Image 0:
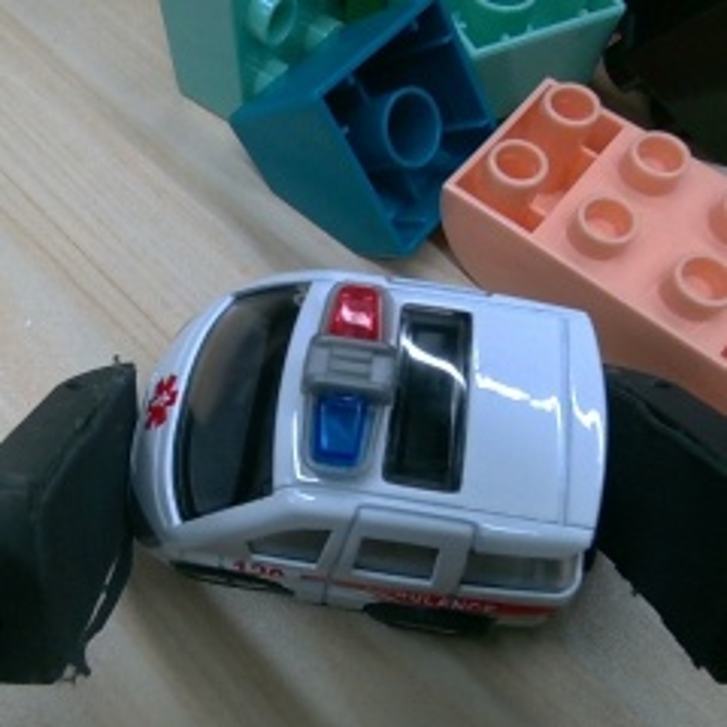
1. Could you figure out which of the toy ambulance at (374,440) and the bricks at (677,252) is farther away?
bricks
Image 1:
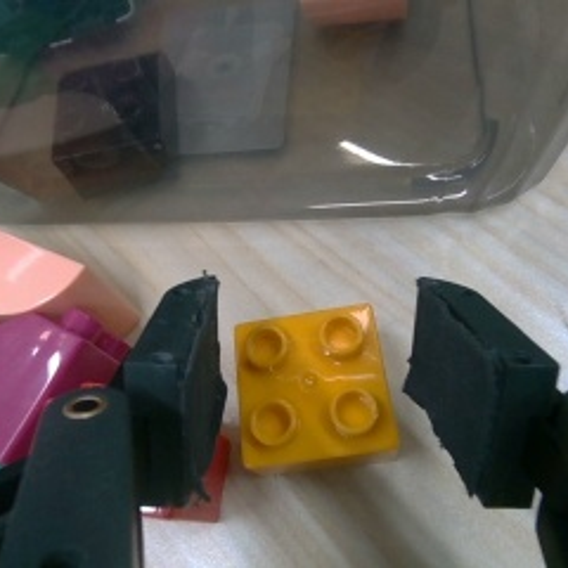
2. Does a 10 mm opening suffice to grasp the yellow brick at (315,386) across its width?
no
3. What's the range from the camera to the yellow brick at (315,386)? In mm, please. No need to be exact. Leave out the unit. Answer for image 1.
93
